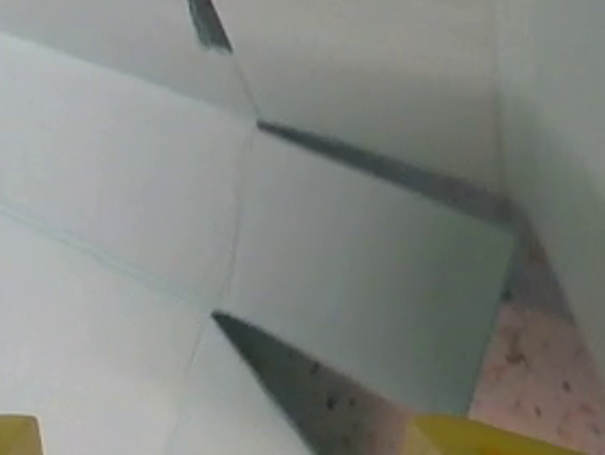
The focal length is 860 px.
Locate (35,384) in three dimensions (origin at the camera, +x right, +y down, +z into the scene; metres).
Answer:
(-0.061, 0.036, 0.194)

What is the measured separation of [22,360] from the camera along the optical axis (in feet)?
0.642

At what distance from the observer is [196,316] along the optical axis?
7.20 inches

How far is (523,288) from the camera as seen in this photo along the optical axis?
16.8cm

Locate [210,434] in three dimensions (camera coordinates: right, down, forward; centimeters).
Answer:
(-2.0, 4.3, 18.1)

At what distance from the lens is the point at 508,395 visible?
0.548 ft

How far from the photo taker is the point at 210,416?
181 millimetres

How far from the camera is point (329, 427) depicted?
17.6cm

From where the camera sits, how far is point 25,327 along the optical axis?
0.196 meters

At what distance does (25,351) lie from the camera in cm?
19.6

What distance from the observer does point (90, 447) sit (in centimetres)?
18.9
